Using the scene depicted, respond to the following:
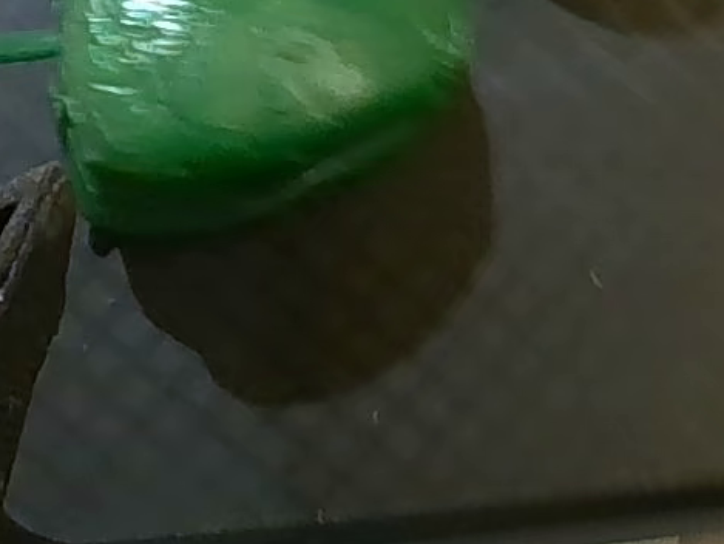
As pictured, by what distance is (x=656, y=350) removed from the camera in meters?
0.243

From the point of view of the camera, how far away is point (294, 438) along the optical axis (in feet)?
0.776

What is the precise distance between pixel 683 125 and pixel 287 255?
101mm

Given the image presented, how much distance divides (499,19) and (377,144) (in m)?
0.071

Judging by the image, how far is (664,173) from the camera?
241mm

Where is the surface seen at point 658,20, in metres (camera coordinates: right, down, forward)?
(0.072, -0.061, 0.239)

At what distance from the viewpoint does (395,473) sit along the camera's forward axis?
23.9 cm

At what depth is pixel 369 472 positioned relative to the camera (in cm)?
23.9

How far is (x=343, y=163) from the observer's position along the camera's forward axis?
7.17 inches

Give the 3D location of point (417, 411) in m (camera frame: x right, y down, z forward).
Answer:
(0.013, 0.033, 0.239)

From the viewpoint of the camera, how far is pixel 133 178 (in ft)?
0.547

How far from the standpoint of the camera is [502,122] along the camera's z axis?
23.6cm

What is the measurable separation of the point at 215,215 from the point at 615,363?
0.356 feet

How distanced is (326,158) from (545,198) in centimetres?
8.0
